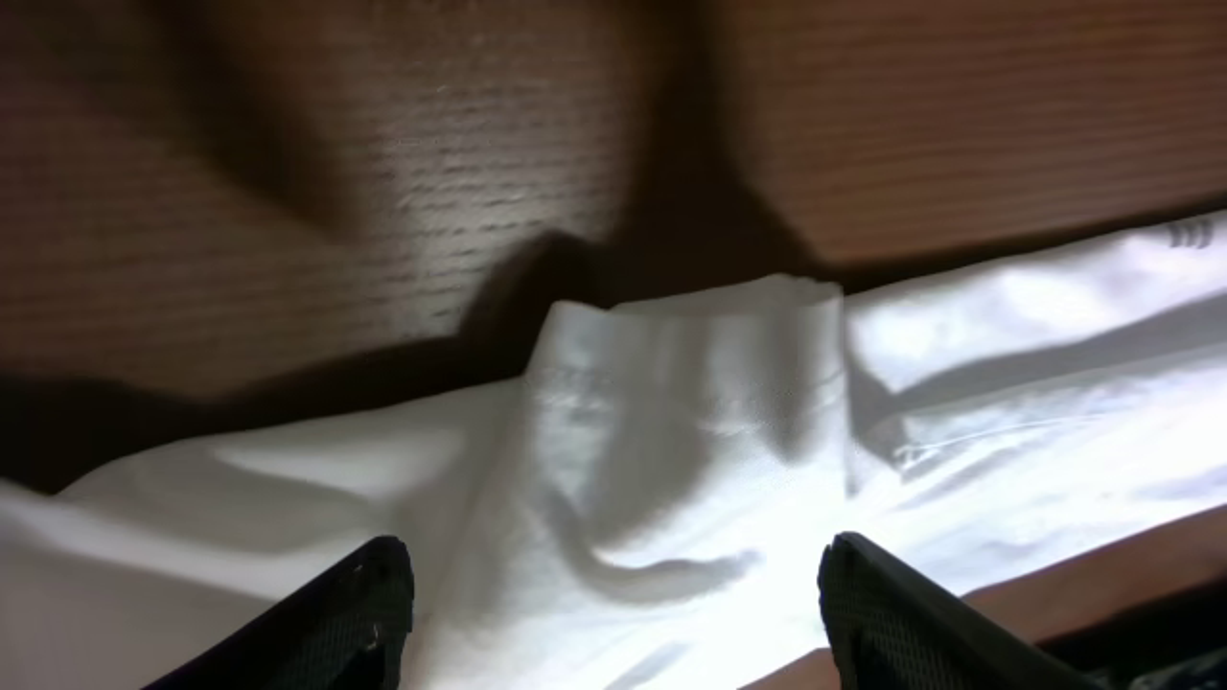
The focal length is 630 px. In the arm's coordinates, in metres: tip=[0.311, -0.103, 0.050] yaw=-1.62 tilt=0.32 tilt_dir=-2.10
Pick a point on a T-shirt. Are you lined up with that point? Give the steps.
T-shirt: pixel (693, 422)
Where the gripper would land: (561, 411)
Offset right in the image ≈ 0.026 m
Offset up in the image ≈ -0.006 m
Image right, in the arm's axes = (cos(yaw), sin(yaw)) = (cos(-1.62), sin(-1.62)) = (-0.049, -0.999)
Image up, in the arm's axes = (-sin(yaw), cos(yaw)) = (0.999, -0.049)
Move = offset right * image right + offset up * image up = 0.026 * (-0.049, -0.999) + (-0.006) * (0.999, -0.049) = (-0.007, -0.026) m
Target = tip + move = (0.311, -0.103) + (-0.007, -0.026) = (0.304, -0.129) m
Distance to move = sqrt((-0.007)^2 + (-0.026)^2) = 0.027 m
Lined up (within 0.02 m)? 0.027 >= 0.02, so no
